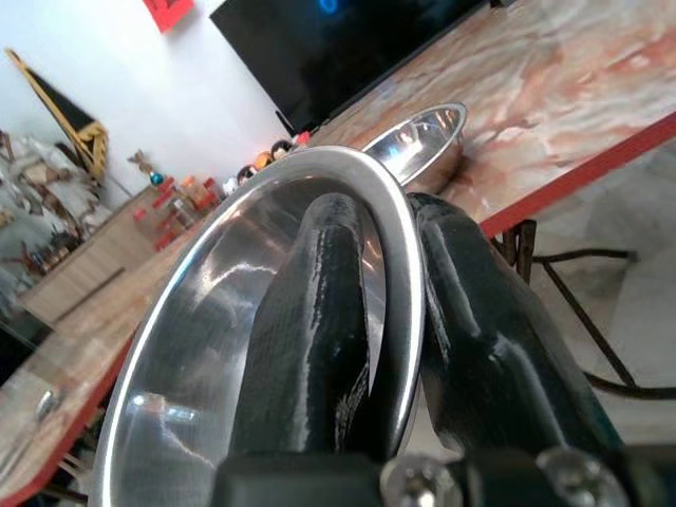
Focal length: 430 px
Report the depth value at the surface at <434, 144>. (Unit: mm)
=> 434 millimeters.
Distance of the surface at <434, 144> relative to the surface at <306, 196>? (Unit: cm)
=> 33.0 centimeters.
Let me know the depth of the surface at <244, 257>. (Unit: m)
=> 0.165 meters.
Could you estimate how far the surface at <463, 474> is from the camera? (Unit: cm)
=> 5.5 centimeters.
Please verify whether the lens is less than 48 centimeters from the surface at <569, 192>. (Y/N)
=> Y.
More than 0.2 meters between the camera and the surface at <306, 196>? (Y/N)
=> N.
